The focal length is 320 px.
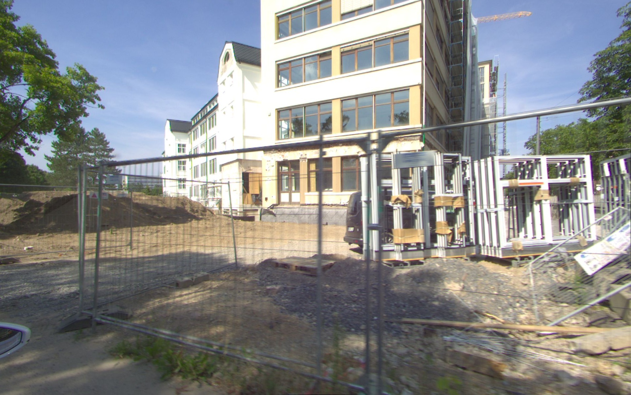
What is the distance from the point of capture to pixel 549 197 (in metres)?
7.67

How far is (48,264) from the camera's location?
8.27 meters

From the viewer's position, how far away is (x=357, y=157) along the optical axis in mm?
23879

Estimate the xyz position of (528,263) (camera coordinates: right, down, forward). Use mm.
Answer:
(4936, 1346, 7494)

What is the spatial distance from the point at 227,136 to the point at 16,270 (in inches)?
1395

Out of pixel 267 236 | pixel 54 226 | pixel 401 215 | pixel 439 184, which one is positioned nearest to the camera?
pixel 401 215

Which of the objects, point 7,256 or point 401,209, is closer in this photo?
point 401,209

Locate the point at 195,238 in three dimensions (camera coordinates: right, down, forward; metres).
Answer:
(-4.96, 1.39, 13.29)

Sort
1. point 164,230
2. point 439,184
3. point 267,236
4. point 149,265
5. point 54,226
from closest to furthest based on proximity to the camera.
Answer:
point 149,265, point 267,236, point 164,230, point 54,226, point 439,184

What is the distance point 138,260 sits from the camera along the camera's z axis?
890 centimetres

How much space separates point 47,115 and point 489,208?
1917cm

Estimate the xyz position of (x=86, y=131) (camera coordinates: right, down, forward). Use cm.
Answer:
(-5129, -1535, 7206)

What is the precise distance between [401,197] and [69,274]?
24.6 ft

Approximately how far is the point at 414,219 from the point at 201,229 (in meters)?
12.3

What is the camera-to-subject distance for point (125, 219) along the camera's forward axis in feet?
62.2

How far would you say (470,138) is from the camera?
35788 millimetres

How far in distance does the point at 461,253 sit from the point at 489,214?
1.25 metres

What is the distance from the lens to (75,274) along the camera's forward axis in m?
7.23

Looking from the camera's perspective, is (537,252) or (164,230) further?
(164,230)

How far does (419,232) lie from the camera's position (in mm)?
7028

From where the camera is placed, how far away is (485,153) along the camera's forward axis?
6621 centimetres

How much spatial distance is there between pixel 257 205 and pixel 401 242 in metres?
34.0

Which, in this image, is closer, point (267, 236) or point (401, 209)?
point (401, 209)
